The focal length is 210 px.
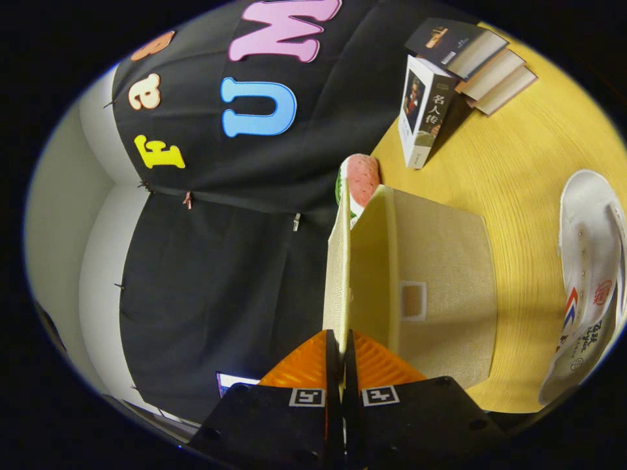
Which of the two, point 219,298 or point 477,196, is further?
point 219,298

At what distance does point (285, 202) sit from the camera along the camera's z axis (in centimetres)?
116.1

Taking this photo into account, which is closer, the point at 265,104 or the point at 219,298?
the point at 265,104

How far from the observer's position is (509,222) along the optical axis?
19.2cm

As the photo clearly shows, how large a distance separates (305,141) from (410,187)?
0.498 m

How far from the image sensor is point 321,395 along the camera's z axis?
6.0 cm

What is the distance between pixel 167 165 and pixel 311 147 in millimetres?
854

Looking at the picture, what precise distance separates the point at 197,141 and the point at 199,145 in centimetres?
2.3

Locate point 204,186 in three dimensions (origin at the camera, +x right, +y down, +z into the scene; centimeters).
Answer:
(-64.9, -33.1, 112.7)

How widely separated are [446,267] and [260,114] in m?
0.807

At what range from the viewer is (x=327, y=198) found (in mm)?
1069

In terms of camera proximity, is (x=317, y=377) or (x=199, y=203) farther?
(x=199, y=203)

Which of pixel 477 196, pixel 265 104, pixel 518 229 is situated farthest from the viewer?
pixel 265 104

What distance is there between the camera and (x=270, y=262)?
113.4 cm

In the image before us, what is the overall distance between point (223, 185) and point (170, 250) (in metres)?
0.578

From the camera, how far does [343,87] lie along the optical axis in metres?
0.522

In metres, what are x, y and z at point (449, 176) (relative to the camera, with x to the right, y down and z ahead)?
(0.247, -0.129, 0.325)

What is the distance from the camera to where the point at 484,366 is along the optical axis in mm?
148

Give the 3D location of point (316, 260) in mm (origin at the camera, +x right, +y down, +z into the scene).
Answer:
(14, 153, 1136)

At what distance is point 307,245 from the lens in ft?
3.824

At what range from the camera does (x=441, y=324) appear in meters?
0.157

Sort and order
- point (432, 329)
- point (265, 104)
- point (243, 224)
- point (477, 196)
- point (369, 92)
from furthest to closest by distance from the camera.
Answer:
1. point (243, 224)
2. point (265, 104)
3. point (369, 92)
4. point (477, 196)
5. point (432, 329)

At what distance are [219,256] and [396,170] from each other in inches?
40.37
